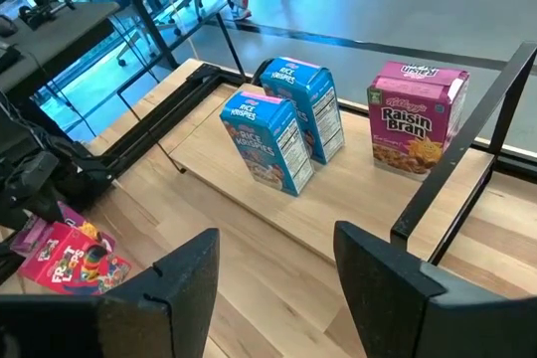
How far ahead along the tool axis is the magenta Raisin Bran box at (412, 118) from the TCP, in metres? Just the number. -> 0.201
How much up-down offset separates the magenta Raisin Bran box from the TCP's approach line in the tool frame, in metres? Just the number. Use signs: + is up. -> 0.004
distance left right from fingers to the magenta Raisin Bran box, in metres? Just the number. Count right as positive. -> 0.143
